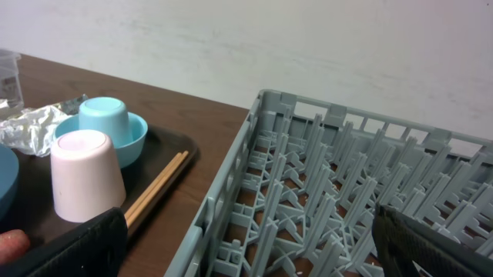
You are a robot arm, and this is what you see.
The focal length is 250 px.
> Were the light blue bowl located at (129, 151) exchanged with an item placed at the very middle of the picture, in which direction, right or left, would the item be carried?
Left.
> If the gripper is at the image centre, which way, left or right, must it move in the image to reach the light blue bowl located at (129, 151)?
Left.
